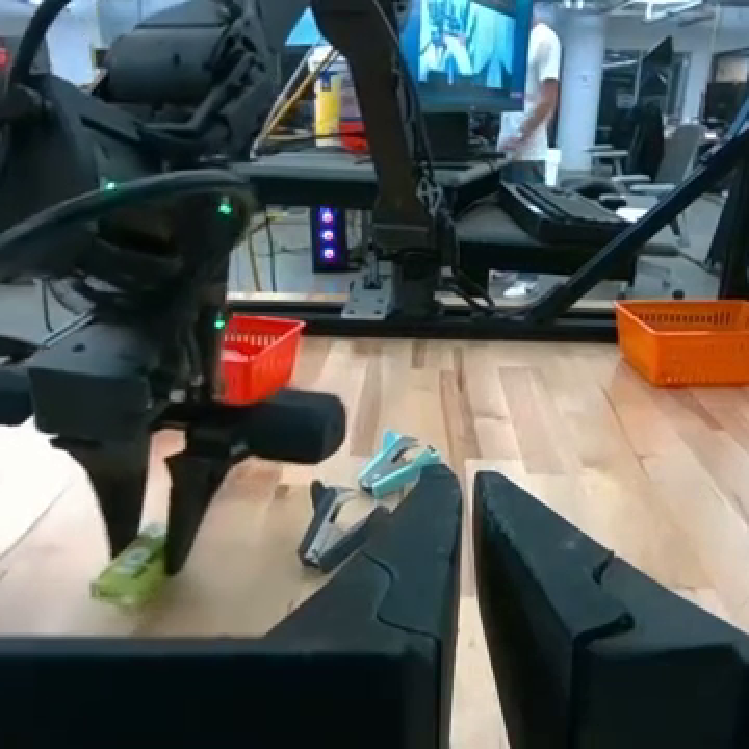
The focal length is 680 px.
Where is the teal staple remover @ [392, 469] left-right relative to the gripper fingers, and how far? Roughly is fine.
Left 2cm
How much more must the gripper move forward for its fingers to be level with the teal staple remover @ [392, 469]? Roughly is fine.
32cm
